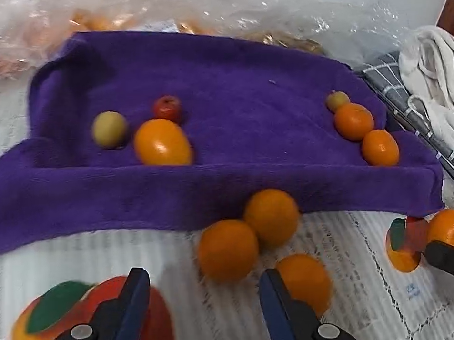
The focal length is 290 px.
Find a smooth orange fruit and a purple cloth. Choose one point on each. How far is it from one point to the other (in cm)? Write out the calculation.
Smooth orange fruit: at (228, 247), depth ≈ 14.1 cm
Purple cloth: at (257, 125), depth ≈ 24.2 cm
Gap across the image ≈ 9.4 cm
Depth gap = 24.2 − 14.1 = 10.1 cm
Total distance = √(gap across the image² + depth gap²) = √(9.4² + 10.1²) = 13.8 cm
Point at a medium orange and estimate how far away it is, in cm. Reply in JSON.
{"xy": [353, 120], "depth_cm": 24.4}
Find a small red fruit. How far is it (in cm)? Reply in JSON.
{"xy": [167, 105], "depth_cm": 20.5}
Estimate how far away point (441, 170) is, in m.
0.21
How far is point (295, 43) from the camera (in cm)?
33.2
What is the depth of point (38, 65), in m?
0.23
